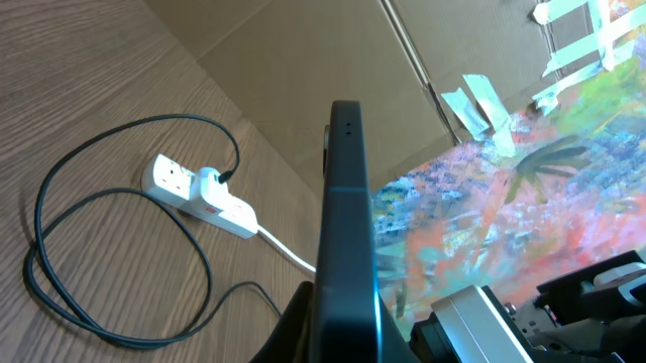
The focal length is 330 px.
(1) Which of the point at (418, 262) or the point at (113, 143) is the shorter distance from the camera? Tell me briefly.
Solution: The point at (113, 143), by the look of it.
(2) Tell me the distance from the viewpoint to the point at (498, 31). No need to be exact. Answer in a sentence.
Solution: The depth is 0.81 m.
(3) How far into the scene is the point at (189, 251), counting from the camera? No need to be exact. Answer in a sentence.
Solution: I'd estimate 0.44 m.
